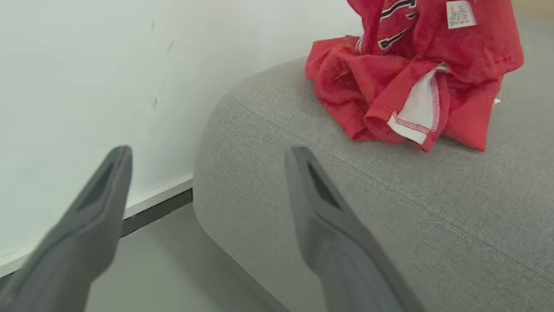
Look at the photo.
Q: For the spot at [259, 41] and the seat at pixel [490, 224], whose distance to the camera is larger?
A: The spot at [259, 41]
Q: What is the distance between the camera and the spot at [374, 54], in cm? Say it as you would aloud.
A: Forty-two centimetres
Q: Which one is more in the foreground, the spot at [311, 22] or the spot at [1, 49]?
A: The spot at [1, 49]
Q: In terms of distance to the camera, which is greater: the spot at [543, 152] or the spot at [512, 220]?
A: The spot at [543, 152]
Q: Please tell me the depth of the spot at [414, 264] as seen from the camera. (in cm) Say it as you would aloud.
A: Thirty-seven centimetres
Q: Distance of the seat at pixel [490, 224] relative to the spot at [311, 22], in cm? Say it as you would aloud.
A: Fifty-five centimetres
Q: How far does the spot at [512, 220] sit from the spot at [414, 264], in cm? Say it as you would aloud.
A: Nine centimetres
